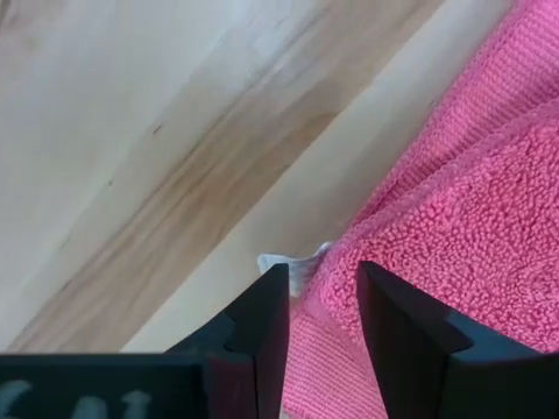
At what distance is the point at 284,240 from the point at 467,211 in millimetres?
61

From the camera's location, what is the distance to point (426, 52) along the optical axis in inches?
4.55

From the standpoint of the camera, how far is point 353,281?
5.01 inches

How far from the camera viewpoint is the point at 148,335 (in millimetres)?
146

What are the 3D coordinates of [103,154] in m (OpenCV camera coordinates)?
(-0.061, -0.019, 0.131)

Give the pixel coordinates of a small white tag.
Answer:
(295, 264)

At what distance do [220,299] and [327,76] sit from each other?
87 mm

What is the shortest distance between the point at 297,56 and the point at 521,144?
0.246 ft

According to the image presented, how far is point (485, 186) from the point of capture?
0.118 meters

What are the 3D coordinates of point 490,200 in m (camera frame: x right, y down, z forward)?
(0.067, -0.003, 0.118)

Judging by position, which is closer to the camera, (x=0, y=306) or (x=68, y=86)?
(x=68, y=86)

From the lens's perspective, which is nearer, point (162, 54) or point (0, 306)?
point (162, 54)

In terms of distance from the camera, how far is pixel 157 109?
12.6cm

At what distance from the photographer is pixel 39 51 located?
0.125m

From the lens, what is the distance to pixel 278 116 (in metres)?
0.124

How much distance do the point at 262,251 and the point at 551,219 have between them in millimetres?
94

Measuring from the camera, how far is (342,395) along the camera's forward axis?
134mm
